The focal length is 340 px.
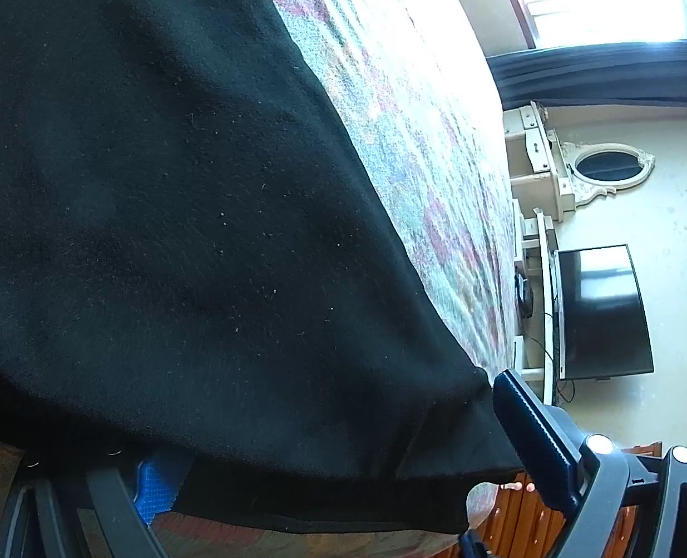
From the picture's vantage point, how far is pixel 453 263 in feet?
1.122

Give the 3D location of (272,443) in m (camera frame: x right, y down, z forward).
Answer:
(-0.023, 0.051, 0.096)

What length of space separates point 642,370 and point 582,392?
41.3 cm

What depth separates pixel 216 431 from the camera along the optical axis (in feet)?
0.268

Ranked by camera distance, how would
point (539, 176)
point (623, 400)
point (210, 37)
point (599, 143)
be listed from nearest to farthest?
point (210, 37) < point (623, 400) < point (539, 176) < point (599, 143)

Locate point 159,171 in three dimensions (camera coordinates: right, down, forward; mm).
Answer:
(-54, -31, 86)

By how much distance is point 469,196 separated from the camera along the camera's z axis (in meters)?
0.456

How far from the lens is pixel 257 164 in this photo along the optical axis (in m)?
0.110

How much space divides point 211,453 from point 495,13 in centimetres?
345.9

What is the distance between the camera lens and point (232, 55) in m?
0.107

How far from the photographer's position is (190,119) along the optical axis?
0.305ft

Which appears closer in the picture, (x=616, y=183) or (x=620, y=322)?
(x=620, y=322)

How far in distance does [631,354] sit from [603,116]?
8.793 feet

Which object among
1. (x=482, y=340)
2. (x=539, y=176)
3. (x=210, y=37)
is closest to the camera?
(x=210, y=37)

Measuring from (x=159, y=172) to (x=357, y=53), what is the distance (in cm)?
21.2

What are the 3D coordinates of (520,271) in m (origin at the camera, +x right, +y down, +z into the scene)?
(1.000, -0.043, 1.741)

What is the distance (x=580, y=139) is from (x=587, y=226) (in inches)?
46.93

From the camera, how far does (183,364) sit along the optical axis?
0.269 ft

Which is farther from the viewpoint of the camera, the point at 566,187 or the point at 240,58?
the point at 566,187

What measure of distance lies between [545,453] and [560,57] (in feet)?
11.187

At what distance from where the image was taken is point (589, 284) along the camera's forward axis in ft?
5.118

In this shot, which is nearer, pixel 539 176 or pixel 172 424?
pixel 172 424

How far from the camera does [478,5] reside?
2.116 m
